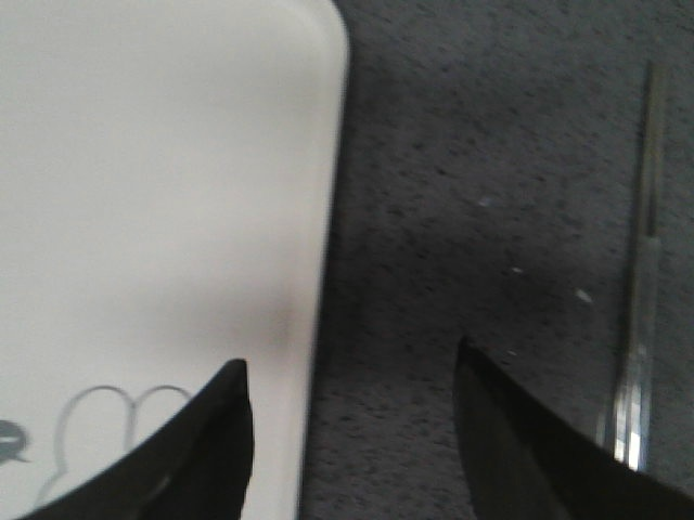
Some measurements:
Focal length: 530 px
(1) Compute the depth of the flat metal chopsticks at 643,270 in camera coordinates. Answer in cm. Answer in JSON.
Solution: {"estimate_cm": 22.3}
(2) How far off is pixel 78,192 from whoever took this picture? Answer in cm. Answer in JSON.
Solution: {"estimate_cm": 19.6}
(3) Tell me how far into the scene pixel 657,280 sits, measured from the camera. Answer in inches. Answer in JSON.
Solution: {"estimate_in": 8.8}
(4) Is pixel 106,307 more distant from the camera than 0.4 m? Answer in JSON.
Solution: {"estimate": false}
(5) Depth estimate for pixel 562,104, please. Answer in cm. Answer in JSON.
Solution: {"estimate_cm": 22.1}
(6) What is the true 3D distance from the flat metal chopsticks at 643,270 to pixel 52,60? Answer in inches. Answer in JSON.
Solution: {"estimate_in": 9.6}
